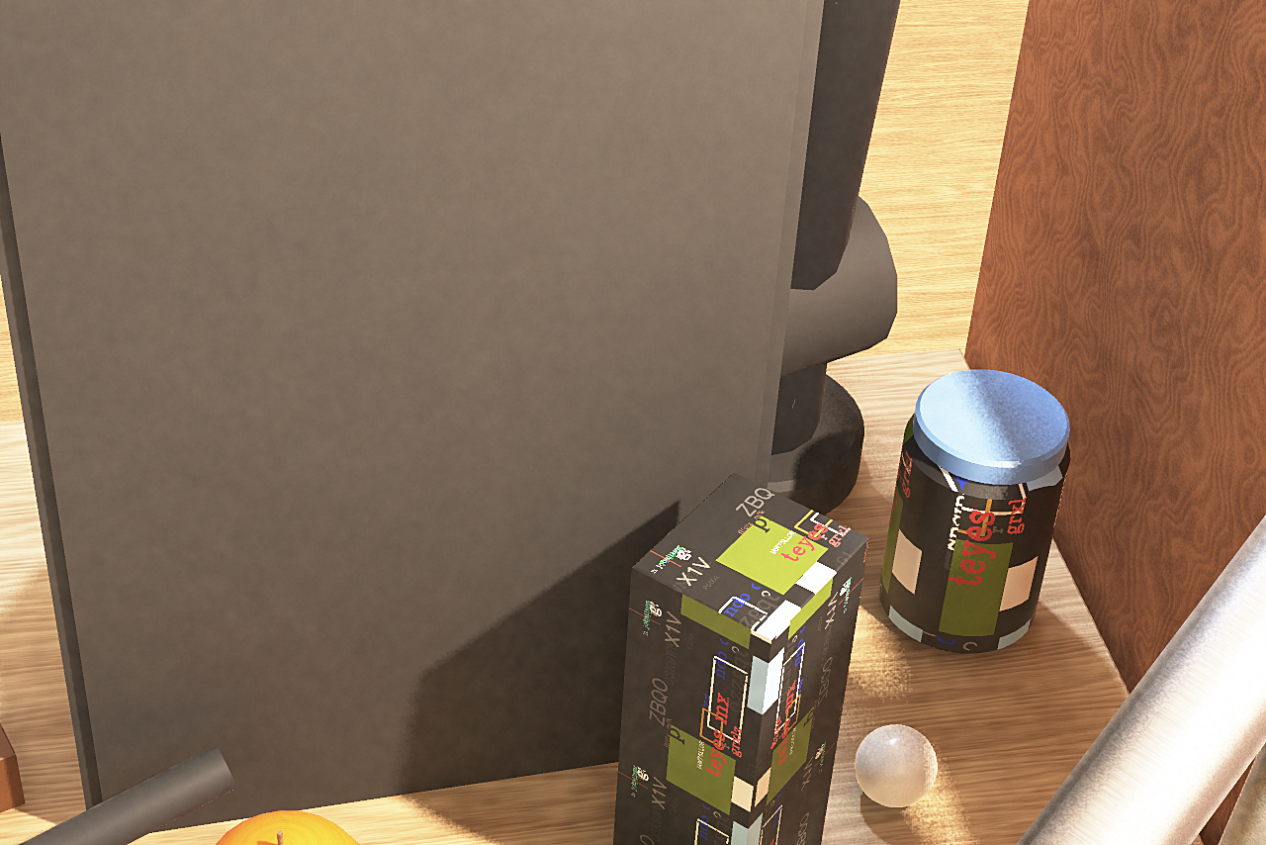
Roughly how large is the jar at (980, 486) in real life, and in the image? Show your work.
Actual size ≈ 14.8 cm
Edges: (953, 651), (999, 371)
Size in pixels = √((999 - 953)² + (651 - 371)²) = 284 px
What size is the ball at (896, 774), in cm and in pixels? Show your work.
Actual size ≈ 3.9 cm
Edges: (896, 724), (896, 806)
Size in pixels = 806 - 724 = 82 px
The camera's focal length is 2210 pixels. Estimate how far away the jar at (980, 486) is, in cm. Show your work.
Distance = focal length · actual size / size in pixels = 2210 · 14.8 / 284 = 115.2 cm
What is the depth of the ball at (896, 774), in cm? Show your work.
Distance = focal length · actual size / size in pixels = 2210 · 3.9 / 82 = 105.1 cm
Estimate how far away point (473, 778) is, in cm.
107.1
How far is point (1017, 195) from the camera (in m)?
1.273
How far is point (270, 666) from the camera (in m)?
0.991
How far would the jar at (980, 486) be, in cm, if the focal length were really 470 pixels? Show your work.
Distance = focal length · actual size / size in pixels = 470 · 14.8 / 284 = 24.5 cm
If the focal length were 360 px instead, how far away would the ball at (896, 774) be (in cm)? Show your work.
Distance = focal length · actual size / size in pixels = 360 · 3.9 / 82 = 17.1 cm
